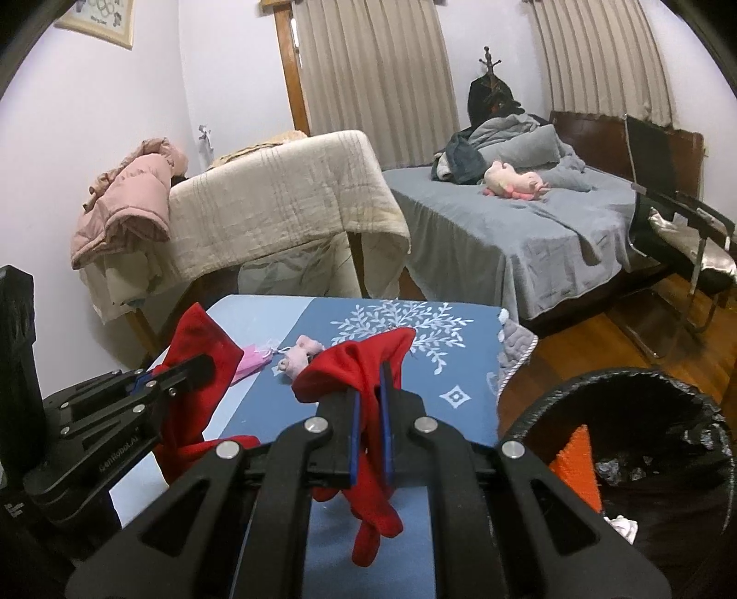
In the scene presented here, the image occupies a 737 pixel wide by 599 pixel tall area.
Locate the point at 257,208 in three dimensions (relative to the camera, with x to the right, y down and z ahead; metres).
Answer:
(-0.290, -0.242, 0.661)

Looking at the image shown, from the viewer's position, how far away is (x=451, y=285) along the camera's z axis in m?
1.120

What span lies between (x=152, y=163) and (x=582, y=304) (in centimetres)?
155.0

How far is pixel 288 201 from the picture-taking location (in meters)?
0.672

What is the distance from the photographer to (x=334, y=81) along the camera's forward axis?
1.949 metres

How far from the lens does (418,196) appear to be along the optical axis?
132.6 cm

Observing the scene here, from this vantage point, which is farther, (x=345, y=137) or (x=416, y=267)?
(x=416, y=267)

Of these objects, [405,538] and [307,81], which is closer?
[405,538]

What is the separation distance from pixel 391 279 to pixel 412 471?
738 millimetres

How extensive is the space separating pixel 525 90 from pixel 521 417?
352.3 centimetres

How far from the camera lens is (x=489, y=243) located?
77.5cm

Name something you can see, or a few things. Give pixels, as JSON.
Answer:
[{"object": "black bag", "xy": [645, 382]}]

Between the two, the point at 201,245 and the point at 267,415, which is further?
the point at 201,245

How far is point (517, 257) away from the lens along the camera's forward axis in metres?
0.713

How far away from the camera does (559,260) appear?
77.2 cm

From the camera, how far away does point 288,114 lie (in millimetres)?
2081

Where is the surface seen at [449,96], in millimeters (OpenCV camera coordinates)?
(798, -2061, 2197)

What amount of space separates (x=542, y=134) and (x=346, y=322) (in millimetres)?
1509
